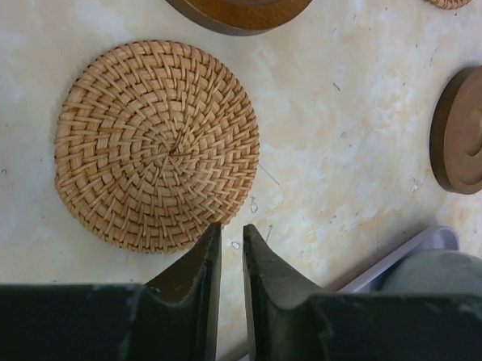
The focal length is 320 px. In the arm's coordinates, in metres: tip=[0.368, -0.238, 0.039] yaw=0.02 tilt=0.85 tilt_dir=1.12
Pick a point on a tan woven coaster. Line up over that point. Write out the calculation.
Tan woven coaster: at (157, 155)
Going straight down, the gripper lands at: (213, 222)
Offset right in the picture ≈ -0.031 m
Offset up in the picture ≈ 0.037 m
Picture right, in the arm's axes = (cos(yaw), sin(yaw)) = (cos(0.02), sin(0.02)) = (1.000, 0.020)
Picture up, in the arm's axes = (-sin(yaw), cos(yaw)) = (-0.020, 1.000)
Move = offset right · picture right + offset up · picture up = -0.031 · (1.000, 0.020) + 0.037 · (-0.020, 1.000) = (-0.032, 0.036) m
Target = tip + move = (0.368, -0.238) + (-0.032, 0.036) = (0.336, -0.202) m
Length of the move = √((-0.032)² + 0.036²) = 0.048 m
Already lined up (within 0.02 m)? 0.048 ≥ 0.02, so no
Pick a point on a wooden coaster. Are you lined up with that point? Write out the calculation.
Wooden coaster: at (457, 138)
Going straight down, the gripper lands at: (213, 222)
Offset right in the picture ≈ 0.215 m
Offset up in the picture ≈ 0.048 m
Picture right, in the arm's axes = (cos(yaw), sin(yaw)) = (cos(0.02), sin(0.02)) = (1.000, 0.020)
Picture up, in the arm's axes = (-sin(yaw), cos(yaw)) = (-0.020, 1.000)
Move = offset right · picture right + offset up · picture up = 0.215 · (1.000, 0.020) + 0.048 · (-0.020, 1.000) = (0.214, 0.052) m
Target = tip + move = (0.368, -0.238) + (0.214, 0.052) = (0.582, -0.186) m
Length of the move = √(0.214² + 0.052²) = 0.220 m
Lined up (within 0.02 m)? 0.220 ≥ 0.02, so no
